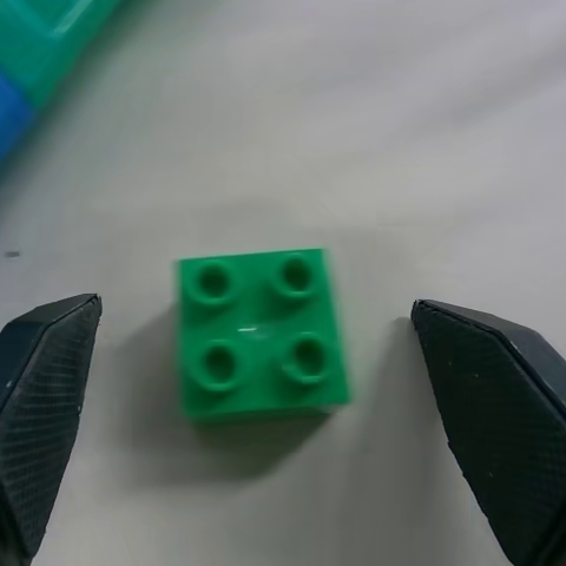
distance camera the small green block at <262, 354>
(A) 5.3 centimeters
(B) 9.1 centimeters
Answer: (B)
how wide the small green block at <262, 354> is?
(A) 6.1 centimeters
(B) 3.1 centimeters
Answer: (B)
